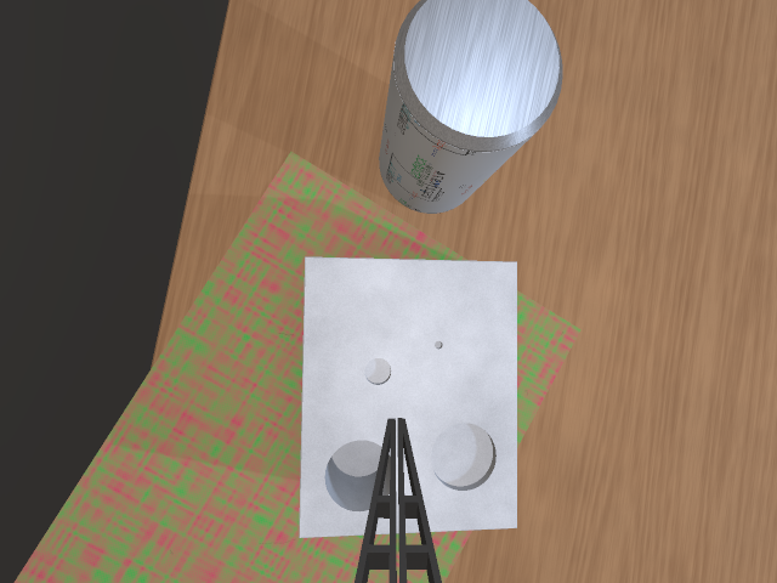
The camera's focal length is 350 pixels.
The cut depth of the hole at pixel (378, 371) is 0.4 centimeters.
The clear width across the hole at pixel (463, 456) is 3.7 centimeters.
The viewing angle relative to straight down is 5 degrees.
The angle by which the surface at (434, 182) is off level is 90 degrees.
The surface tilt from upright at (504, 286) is 90 degrees.
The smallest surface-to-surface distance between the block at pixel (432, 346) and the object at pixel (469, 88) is 4.0 centimeters.
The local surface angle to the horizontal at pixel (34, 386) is 90 degrees.
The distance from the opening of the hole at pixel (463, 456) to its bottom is 0.5 centimeters.
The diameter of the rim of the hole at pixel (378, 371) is 1.4 centimeters.
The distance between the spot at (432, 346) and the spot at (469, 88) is 12.4 centimeters.
